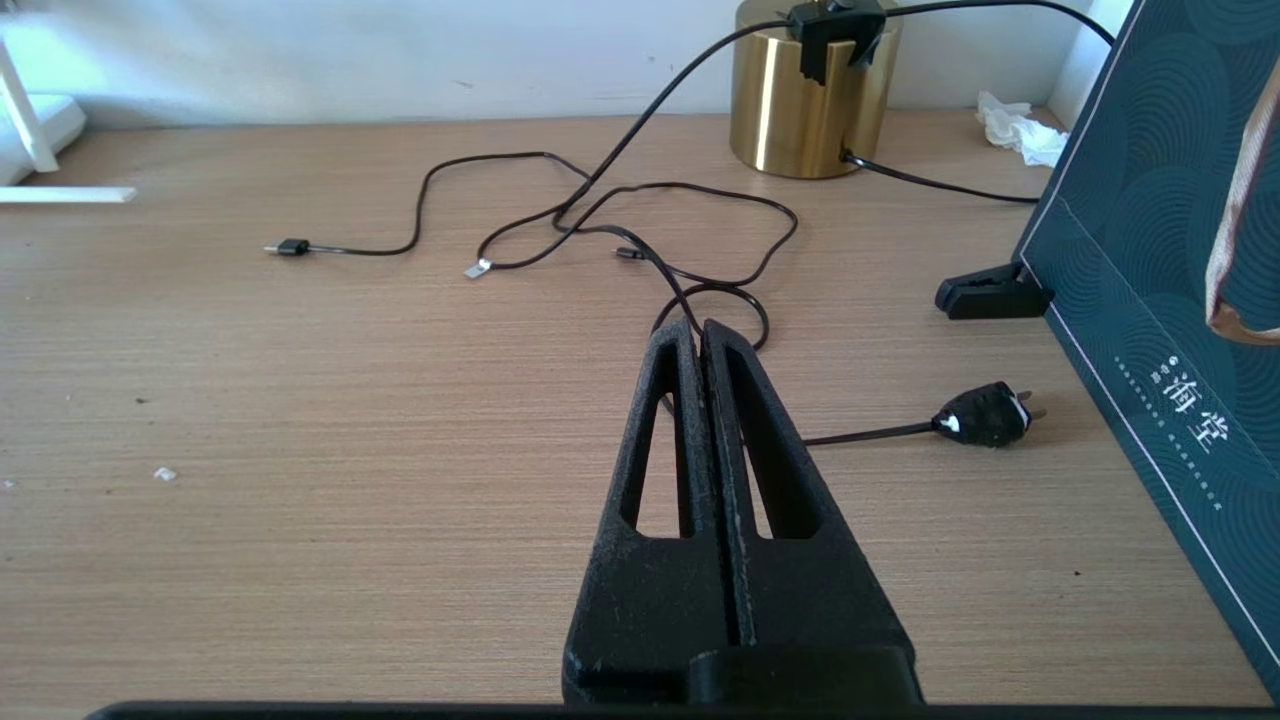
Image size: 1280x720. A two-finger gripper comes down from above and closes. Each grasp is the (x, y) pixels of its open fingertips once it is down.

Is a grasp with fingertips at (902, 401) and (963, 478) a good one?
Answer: No

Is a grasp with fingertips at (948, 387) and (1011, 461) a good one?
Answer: Yes

